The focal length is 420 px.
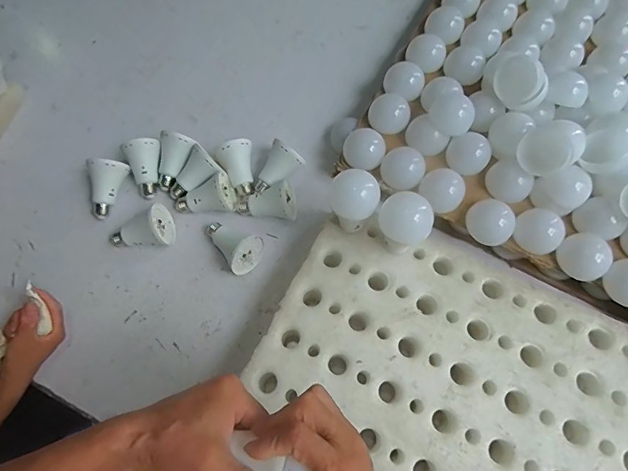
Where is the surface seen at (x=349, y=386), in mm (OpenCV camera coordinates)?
(43, 185, 518)

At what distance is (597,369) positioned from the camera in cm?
53.3

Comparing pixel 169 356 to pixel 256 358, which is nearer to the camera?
pixel 256 358

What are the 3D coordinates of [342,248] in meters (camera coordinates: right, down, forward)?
(0.039, 0.019, 0.588)

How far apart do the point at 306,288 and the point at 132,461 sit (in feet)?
1.007

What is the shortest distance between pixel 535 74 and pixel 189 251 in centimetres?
56.4

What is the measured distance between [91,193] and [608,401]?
769mm

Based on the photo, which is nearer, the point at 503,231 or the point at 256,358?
the point at 256,358

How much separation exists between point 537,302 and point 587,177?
0.193m

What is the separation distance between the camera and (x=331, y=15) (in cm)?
83.7

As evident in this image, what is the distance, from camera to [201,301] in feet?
2.051

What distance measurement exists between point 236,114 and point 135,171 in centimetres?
20.9

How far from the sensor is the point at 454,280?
569 mm

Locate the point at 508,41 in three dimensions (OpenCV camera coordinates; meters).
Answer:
(0.331, -0.331, 0.730)

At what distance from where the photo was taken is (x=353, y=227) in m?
0.582

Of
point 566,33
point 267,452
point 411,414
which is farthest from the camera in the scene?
point 566,33

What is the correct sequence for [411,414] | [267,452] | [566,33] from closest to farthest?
[267,452] < [411,414] < [566,33]

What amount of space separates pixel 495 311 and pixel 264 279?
324mm

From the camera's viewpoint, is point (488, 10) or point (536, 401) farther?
point (488, 10)

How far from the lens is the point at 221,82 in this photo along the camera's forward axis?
0.774 meters

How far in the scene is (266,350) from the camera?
529 millimetres

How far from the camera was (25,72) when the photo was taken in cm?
78.6

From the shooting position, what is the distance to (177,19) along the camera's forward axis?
832mm
